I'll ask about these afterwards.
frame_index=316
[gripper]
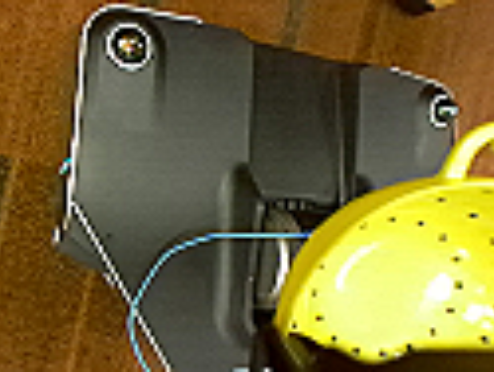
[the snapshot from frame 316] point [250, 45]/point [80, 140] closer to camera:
point [80, 140]
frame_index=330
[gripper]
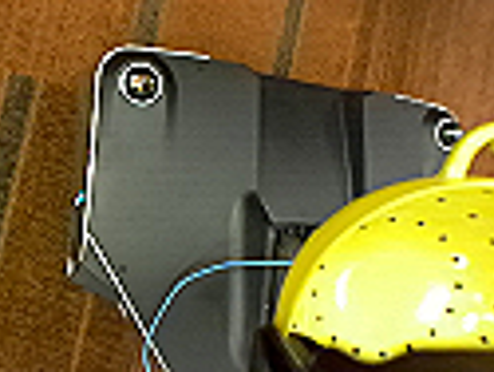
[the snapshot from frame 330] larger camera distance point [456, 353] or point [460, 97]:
point [460, 97]
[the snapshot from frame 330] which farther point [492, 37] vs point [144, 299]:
point [492, 37]
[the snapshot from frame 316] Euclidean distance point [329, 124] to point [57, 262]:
56.8 centimetres
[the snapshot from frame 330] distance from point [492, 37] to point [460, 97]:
22.6 centimetres
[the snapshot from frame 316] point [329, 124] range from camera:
58.3 centimetres
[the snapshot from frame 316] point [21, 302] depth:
65.4 centimetres
